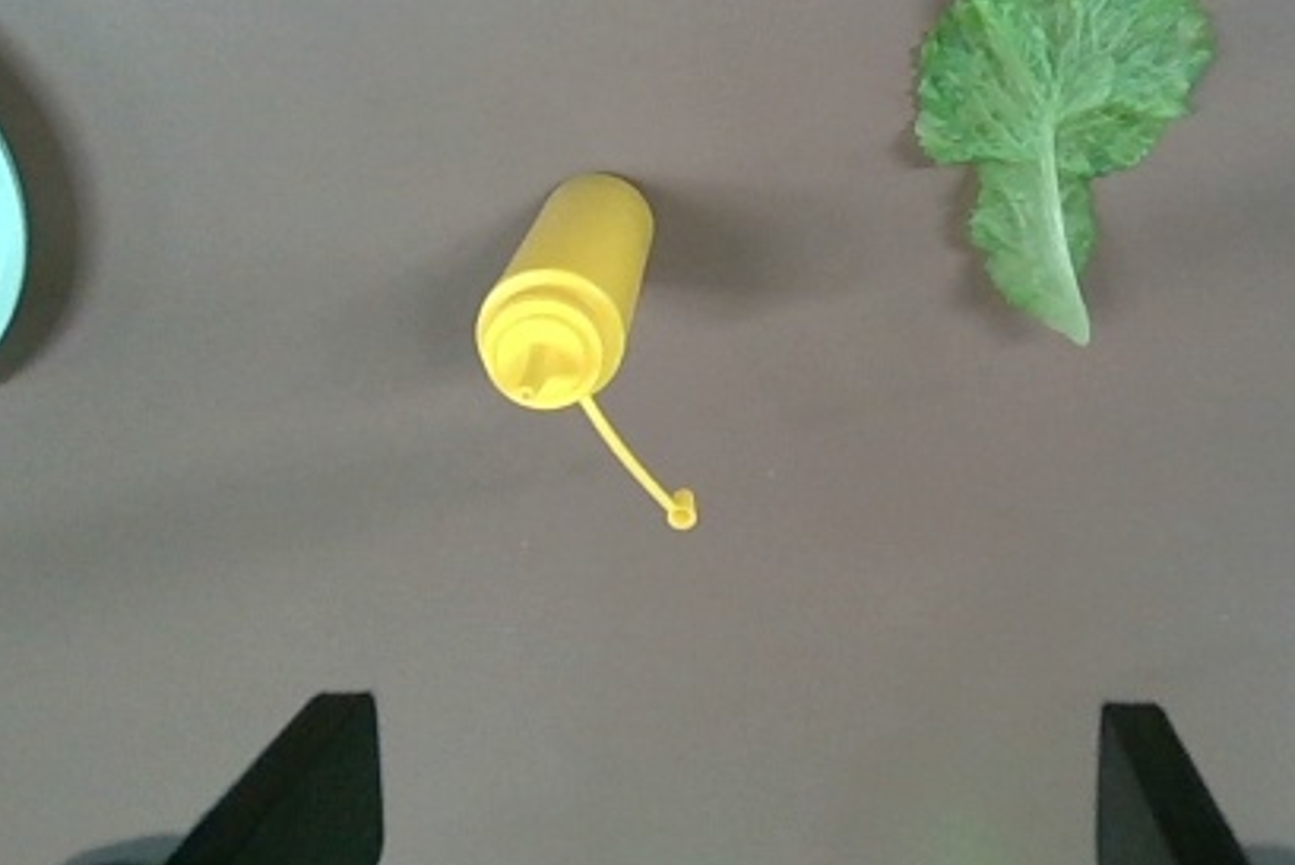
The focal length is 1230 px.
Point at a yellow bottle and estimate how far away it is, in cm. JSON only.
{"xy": [558, 308], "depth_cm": 38.5}
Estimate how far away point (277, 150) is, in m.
0.508
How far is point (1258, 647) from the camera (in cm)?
62.5
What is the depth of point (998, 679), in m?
0.621
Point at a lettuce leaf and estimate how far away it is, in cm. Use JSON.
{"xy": [1071, 42], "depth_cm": 49.4}
